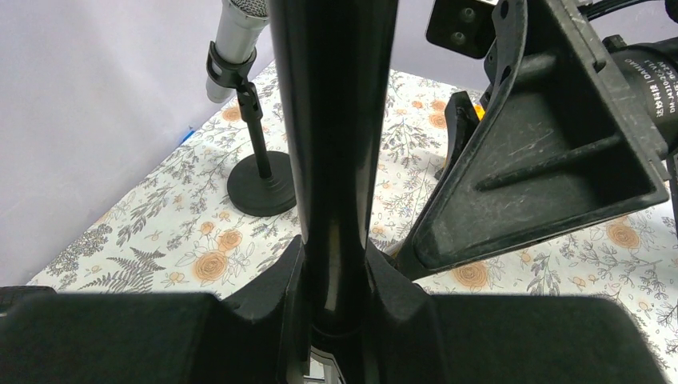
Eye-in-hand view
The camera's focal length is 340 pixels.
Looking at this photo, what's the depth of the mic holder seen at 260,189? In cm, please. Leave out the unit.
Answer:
47.2
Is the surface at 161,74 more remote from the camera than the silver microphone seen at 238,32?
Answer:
Yes
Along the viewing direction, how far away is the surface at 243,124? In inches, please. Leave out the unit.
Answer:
22.9
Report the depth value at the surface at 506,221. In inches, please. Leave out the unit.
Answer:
4.8
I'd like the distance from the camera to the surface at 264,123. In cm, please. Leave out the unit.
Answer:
58.2
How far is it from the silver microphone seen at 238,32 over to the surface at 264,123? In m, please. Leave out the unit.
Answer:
0.306
